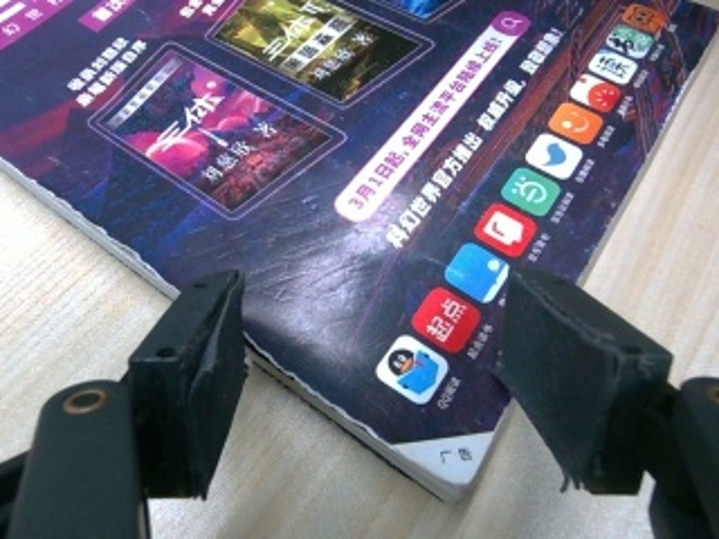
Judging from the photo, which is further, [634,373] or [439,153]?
[439,153]

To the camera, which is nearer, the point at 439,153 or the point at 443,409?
the point at 443,409

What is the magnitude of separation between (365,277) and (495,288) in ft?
0.099

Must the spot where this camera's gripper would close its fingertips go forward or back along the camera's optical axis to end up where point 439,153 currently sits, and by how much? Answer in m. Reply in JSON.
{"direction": "forward", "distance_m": 0.019}

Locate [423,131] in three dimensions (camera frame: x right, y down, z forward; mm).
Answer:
(18, -38, 137)

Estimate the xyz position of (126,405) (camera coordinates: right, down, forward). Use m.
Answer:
(-0.029, 0.017, 0.060)

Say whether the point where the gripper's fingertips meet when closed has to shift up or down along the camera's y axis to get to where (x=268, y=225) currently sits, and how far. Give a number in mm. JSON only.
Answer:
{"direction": "up", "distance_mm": 18}

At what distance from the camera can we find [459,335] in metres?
0.108

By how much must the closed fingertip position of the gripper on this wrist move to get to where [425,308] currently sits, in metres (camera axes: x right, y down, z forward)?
(0.011, 0.001, -0.003)

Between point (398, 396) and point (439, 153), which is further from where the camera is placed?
point (439, 153)

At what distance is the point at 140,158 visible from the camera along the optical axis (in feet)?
0.423

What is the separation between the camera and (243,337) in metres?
0.104

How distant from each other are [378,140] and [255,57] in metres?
0.051

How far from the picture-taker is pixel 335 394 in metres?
0.100

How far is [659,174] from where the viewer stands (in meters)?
0.142

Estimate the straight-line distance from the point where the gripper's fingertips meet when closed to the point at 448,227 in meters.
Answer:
0.027

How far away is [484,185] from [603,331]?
66 millimetres

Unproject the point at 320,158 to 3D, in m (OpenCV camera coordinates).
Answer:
(-0.011, -0.030, 0.131)

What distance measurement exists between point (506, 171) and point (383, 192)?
0.034 meters

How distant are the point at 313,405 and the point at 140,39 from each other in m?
0.128

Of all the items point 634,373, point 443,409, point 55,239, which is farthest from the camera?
point 55,239

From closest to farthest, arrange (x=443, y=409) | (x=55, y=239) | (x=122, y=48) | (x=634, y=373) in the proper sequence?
(x=634, y=373), (x=443, y=409), (x=55, y=239), (x=122, y=48)

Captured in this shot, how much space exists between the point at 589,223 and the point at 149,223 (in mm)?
110

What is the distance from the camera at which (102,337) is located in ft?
0.373

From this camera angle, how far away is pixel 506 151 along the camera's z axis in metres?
0.134

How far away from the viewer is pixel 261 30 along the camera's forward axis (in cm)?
15.5

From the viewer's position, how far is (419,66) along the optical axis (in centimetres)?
14.9
